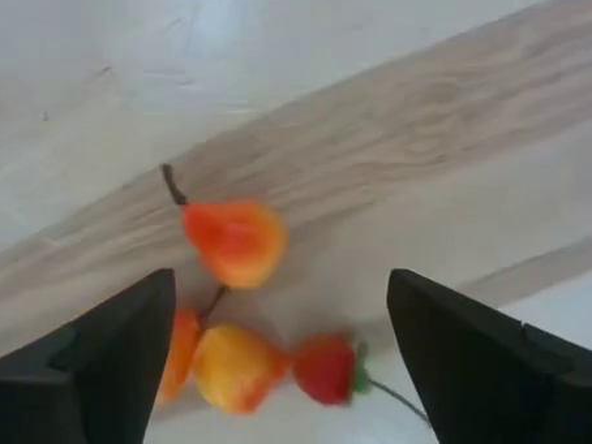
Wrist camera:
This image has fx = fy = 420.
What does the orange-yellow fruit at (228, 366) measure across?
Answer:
approximately 3.0 cm
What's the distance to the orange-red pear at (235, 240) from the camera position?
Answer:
approximately 13.8 cm
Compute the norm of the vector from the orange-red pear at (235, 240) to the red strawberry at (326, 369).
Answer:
approximately 5.9 cm
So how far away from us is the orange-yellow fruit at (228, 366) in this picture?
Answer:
approximately 14.3 cm
